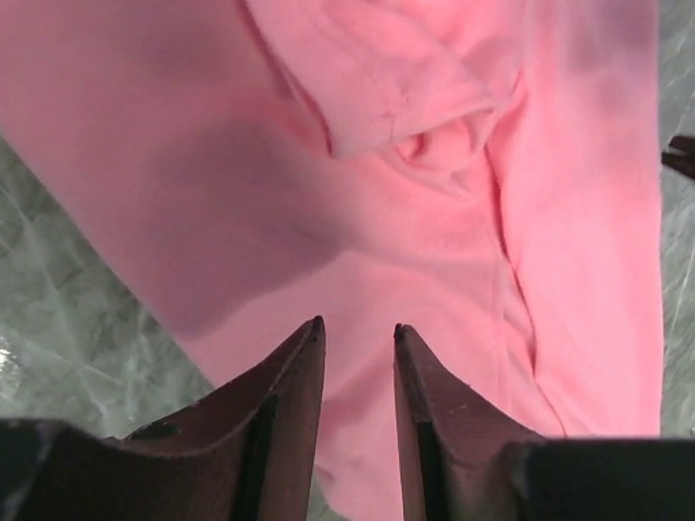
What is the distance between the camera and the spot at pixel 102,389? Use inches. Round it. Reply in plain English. 6 inches from the camera.
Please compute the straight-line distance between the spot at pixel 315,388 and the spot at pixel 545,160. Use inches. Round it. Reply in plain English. Roughly 5 inches in a straight line.
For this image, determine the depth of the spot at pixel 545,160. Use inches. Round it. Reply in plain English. Estimated at 8 inches.
